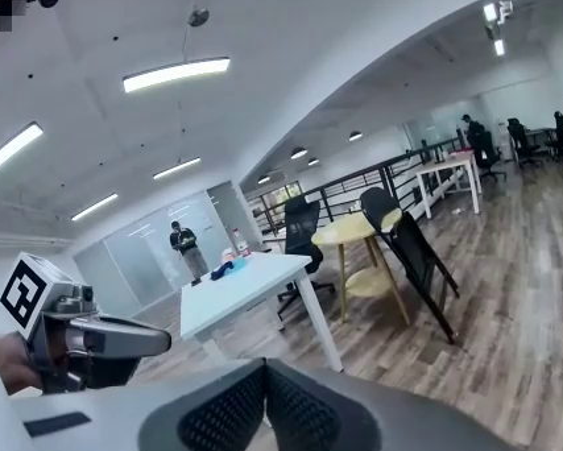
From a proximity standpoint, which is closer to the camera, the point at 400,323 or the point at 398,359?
the point at 398,359

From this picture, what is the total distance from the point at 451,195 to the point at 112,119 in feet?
20.967

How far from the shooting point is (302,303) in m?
1.937

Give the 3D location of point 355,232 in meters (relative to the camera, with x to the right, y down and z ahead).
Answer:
(0.411, 0.034, 1.080)

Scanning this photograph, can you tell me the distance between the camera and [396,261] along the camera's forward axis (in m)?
1.925

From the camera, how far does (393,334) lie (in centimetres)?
107.1

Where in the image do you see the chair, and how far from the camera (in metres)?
[413,251], 1.011 metres

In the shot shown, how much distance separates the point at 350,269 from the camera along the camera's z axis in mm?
2216

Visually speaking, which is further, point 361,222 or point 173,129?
point 173,129

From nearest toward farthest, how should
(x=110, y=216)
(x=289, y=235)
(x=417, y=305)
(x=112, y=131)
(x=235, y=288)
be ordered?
(x=235, y=288) < (x=417, y=305) < (x=289, y=235) < (x=112, y=131) < (x=110, y=216)

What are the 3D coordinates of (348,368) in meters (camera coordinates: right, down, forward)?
(0.414, 0.834, 0.965)

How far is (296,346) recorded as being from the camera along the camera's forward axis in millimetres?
1363

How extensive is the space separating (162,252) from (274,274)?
5.352 m

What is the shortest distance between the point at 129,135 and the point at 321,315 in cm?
493.4

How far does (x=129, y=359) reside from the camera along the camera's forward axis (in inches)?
6.10

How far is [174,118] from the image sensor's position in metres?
3.853

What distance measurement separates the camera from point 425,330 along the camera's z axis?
97.9 cm

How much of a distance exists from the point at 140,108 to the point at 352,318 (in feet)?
15.083
